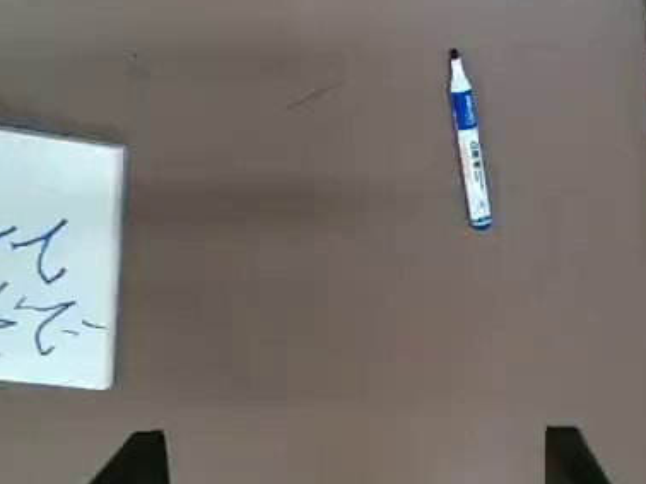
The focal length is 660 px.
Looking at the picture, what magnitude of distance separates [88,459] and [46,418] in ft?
0.169

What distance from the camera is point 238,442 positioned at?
0.598m

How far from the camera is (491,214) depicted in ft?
1.643

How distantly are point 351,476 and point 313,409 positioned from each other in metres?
0.076

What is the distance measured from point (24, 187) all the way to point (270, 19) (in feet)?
0.747

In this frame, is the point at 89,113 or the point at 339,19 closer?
the point at 339,19

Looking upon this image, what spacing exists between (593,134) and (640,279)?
12.8 cm

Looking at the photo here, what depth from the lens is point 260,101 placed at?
49.0 centimetres

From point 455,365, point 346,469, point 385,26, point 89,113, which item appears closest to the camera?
point 385,26

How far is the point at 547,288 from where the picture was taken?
519 mm

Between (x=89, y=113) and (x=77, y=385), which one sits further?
(x=77, y=385)

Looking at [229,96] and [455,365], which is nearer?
[229,96]

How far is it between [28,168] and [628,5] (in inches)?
17.97

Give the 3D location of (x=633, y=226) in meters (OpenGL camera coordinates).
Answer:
(0.242, 0.011, -0.494)

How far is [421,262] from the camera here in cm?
52.2

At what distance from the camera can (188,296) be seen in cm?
55.2

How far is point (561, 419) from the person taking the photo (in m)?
0.559

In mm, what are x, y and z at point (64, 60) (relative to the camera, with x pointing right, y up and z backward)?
(-186, 132, -494)

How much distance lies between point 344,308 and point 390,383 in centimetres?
7.9

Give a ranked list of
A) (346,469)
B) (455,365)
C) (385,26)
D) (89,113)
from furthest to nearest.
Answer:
1. (346,469)
2. (455,365)
3. (89,113)
4. (385,26)

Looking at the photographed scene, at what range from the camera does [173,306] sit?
55.7 centimetres

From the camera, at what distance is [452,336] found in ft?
1.778

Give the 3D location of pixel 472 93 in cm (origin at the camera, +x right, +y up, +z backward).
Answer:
(10.9, 10.9, -47.1)
